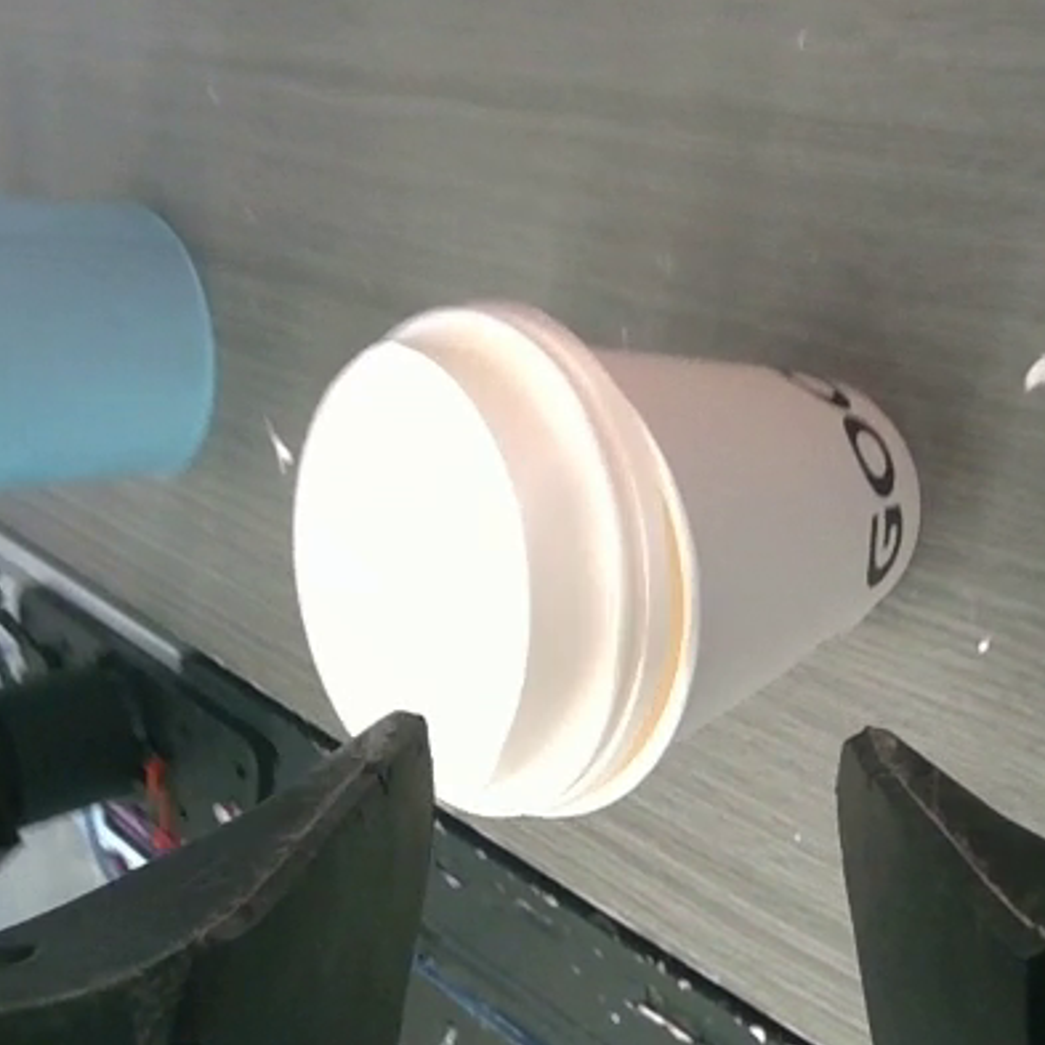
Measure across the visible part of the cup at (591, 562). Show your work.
Actual size ≈ 8.0 cm
Opposite edges: (531, 815), (642, 355)
Size in the image = √((642 − 531)² + (815 − 355)²) = 473 px
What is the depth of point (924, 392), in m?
0.264
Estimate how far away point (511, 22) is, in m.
0.318
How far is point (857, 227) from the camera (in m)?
0.267
